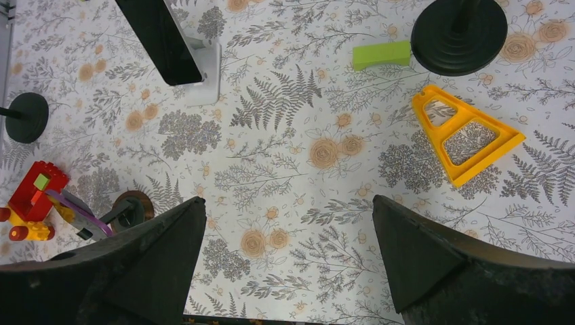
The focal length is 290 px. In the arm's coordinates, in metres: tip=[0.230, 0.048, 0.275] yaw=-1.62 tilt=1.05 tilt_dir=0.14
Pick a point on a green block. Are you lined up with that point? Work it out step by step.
Green block: pixel (388, 52)
Where the gripper would land if lowered straight down: (351, 206)
Error right in the image ≈ 0.058 m
Error up in the image ≈ 0.205 m
Image right, in the arm's axes = (cos(yaw), sin(yaw)) = (cos(-1.62), sin(-1.62)) = (-0.049, -0.999)
Image up, in the arm's axes = (-sin(yaw), cos(yaw)) = (0.999, -0.049)
Move = error right × image right + error up × image up = 0.058 × (-0.049, -0.999) + 0.205 × (0.999, -0.049) = (0.202, -0.068) m
Goal = tip + move = (0.230, 0.048) + (0.202, -0.068) = (0.432, -0.020) m
Distance to move = √(0.202² + (-0.068)²) = 0.213 m
Lined up (within 0.02 m)? 0.213 ≥ 0.02, so no
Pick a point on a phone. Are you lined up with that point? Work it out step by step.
Phone: pixel (159, 32)
Where the gripper would land if lowered straight down: (351, 206)
Error right in the image ≈ -0.238 m
Error up in the image ≈ 0.236 m
Image right, in the arm's axes = (cos(yaw), sin(yaw)) = (cos(-1.62), sin(-1.62)) = (-0.049, -0.999)
Image up, in the arm's axes = (-sin(yaw), cos(yaw)) = (0.999, -0.049)
Move = error right × image right + error up × image up = -0.238 × (-0.049, -0.999) + 0.236 × (0.999, -0.049) = (0.247, 0.226) m
Goal = tip + move = (0.230, 0.048) + (0.247, 0.226) = (0.477, 0.274) m
Distance to move = √(0.247² + 0.226²) = 0.335 m
Lined up (within 0.02 m)? 0.335 ≥ 0.02, so no
